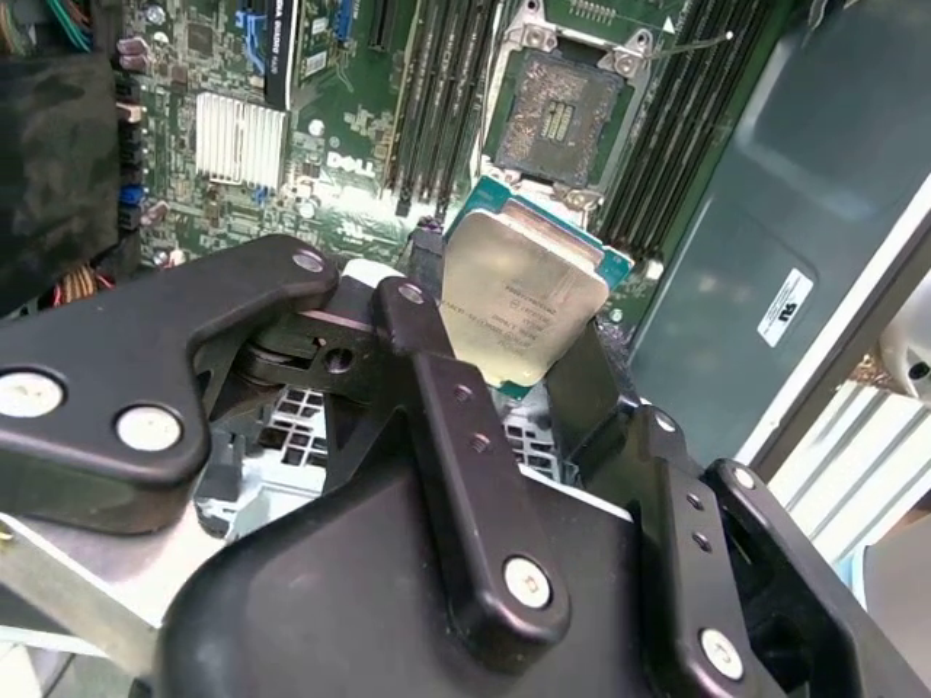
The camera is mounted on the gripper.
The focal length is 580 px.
- width across the empty cpu socket @ (556, 119): 1.9 inches
- sensor-to-empty cpu socket @ (556, 119) distance: 11.7 inches
